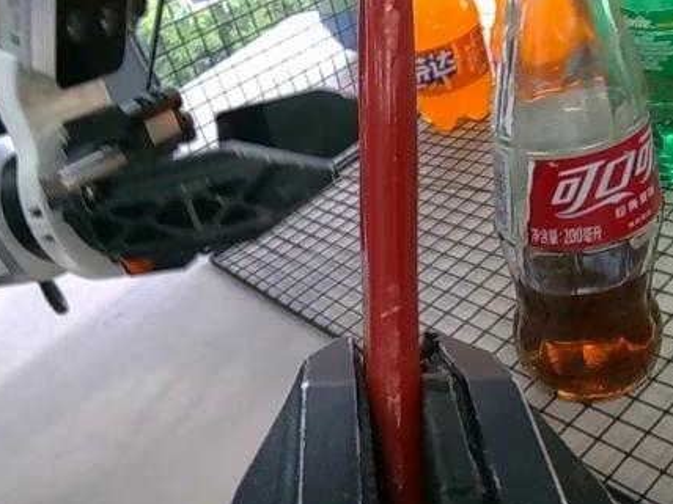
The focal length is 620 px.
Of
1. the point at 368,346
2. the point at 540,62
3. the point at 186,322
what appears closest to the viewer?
the point at 368,346

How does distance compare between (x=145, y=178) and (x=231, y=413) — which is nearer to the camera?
(x=145, y=178)

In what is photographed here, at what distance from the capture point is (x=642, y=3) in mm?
284

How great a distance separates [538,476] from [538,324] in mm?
183

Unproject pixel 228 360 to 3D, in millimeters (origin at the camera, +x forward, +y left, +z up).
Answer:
(340, 60, -60)

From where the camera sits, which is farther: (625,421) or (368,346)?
(625,421)

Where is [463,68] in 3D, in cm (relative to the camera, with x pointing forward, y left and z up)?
(42.9, -8.5, 12.3)

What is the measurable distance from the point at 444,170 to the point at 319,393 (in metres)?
0.360

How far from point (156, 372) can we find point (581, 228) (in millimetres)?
249

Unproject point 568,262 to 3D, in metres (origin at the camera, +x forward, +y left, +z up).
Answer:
(0.213, -0.079, -0.004)

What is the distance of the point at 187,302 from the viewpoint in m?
0.400

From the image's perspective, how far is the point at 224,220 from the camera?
212mm

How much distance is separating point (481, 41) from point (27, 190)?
319 millimetres

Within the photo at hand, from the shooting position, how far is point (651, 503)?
0.200 metres

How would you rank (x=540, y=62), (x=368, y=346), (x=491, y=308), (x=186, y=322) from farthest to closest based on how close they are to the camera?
(x=186, y=322)
(x=491, y=308)
(x=540, y=62)
(x=368, y=346)

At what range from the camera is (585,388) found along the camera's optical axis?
23.6 centimetres

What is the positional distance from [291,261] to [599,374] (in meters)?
0.209

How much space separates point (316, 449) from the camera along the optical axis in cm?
6.4

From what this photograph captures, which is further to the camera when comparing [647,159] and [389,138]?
[647,159]

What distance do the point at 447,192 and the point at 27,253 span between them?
0.810ft

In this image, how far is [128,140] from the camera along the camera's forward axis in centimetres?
23.0

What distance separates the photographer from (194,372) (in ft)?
1.118

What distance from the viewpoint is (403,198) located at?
77mm
